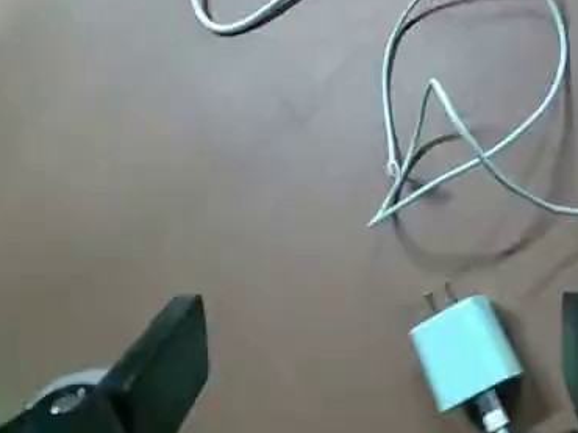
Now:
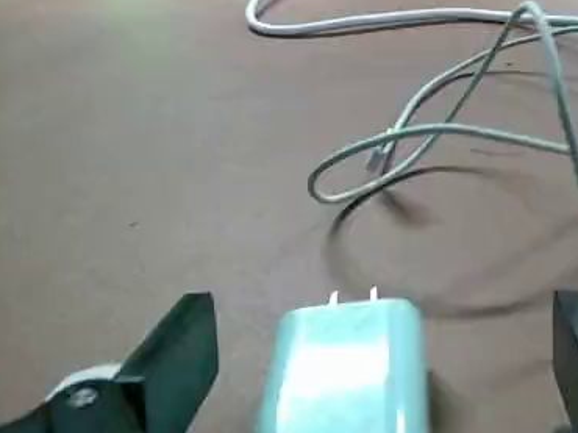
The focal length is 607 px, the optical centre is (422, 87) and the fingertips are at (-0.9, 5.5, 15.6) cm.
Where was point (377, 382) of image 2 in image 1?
[482, 352]
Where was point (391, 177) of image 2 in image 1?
[408, 164]
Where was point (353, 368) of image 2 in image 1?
[466, 350]
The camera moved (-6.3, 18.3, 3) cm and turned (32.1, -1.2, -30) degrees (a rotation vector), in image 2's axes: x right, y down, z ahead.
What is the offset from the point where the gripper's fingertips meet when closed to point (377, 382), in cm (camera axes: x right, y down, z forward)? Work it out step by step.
Match in image 1: (482, 352)
Lens distortion: small
With the camera's turn undone = (482, 352) rotated by (-32.1, 1.2, 30) degrees = (181, 947)
Parallax in y = 947 - 382 = 565 px
Pixels from centre = 947 - 87 = 860 px
Depth = (focal length * move down - pixels from centre * move ahead) / parallax = (607 * 18.3 - 860 * 3) / 565 = (11108.1 - 2580) / 565 = 8528.1 / 565 = 15.1 cm
Right of the camera = (x - centre x) * depth / focal length = (377 - 422) * 15.1 / 607 = -1.1 cm
Down from the camera = (y - centre y) * depth / focal length = (382 - 87) * 15.1 / 607 = 7.3 cm
Offset = (right, down, depth) - fingertips = (-1.1, 7.3, 15.1) - (-0.9, 5.5, 15.6) = (-0.2, 1.8, -0.5) cm
Would the fingertips close on that exact spot? no
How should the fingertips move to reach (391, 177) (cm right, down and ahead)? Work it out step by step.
Match in image 1: (408, 164)
Lens distortion: small
With the camera's turn undone = (408, 164) rotated by (-32.1, 1.2, 30) degrees = (267, 542)
Parallax in y = 542 - 177 = 365 px
Pixels from centre = 542 - 87 = 455 px
Depth = (focal length * move down - pixels from centre * move ahead) / parallax = (607 * 18.3 - 455 * 3) / 365 = (11108.1 - 1365) / 365 = 9743.1 / 365 = 26.7 cm
Right of the camera = (x - centre x) * depth / focal length = (391 - 422) * 26.7 / 607 = -1.4 cm
Down from the camera = (y - centre y) * depth / focal length = (177 - 87) * 26.7 / 607 = 4.0 cm
Offset = (right, down, depth) - fingertips = (-1.4, 4.0, 26.7) - (-0.9, 5.5, 15.6) = (-0.5, -1.5, 11.1) cm
Would the fingertips close on that exact spot? no
